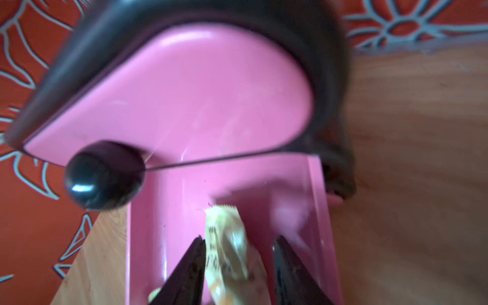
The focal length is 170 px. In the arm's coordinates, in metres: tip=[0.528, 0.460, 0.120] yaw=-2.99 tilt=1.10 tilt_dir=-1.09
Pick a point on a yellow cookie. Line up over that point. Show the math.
Yellow cookie: pixel (226, 245)
Going straight down, the gripper lands at: (253, 248)
Error right in the image ~ -0.014 m
Error up in the image ~ 0.001 m
Image right, in the arm's axes = (cos(yaw), sin(yaw)) = (cos(-2.99), sin(-2.99)) = (-0.989, -0.151)
Image up, in the arm's axes = (-sin(yaw), cos(yaw)) = (0.151, -0.989)
Move = error right * image right + error up * image up = -0.014 * (-0.989, -0.151) + 0.001 * (0.151, -0.989) = (0.014, 0.001) m
New position = tip + move = (0.528, 0.460) + (0.014, 0.001) = (0.542, 0.461) m
Distance to move = sqrt(0.014**2 + 0.001**2) = 0.014 m
Lined up already (within 0.02 m)? 0.014 < 0.02, so yes
